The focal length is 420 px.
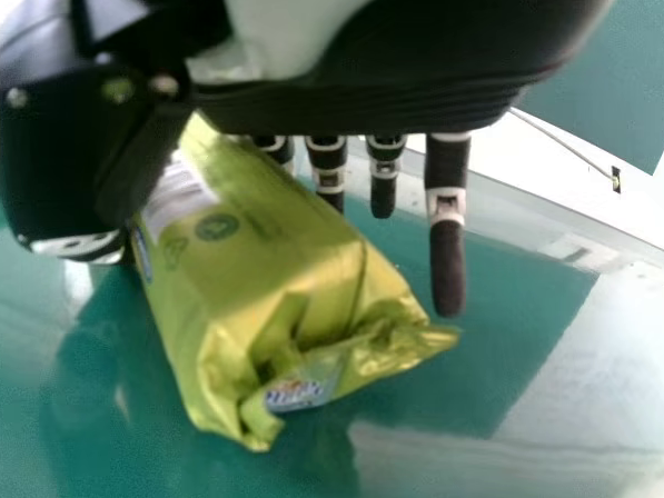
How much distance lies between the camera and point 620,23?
49.8 cm

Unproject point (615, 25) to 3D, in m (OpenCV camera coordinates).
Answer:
(0.435, -0.347, 0.500)

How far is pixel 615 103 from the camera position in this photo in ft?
1.862

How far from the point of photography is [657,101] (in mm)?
557

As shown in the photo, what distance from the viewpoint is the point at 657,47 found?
506 millimetres

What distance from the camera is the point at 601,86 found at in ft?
1.821

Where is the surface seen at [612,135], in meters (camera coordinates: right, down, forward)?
(0.470, -0.192, 0.596)

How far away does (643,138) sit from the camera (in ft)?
1.948

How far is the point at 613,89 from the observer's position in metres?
0.555

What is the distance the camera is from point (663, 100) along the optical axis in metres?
0.554

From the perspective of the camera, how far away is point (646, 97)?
555 mm
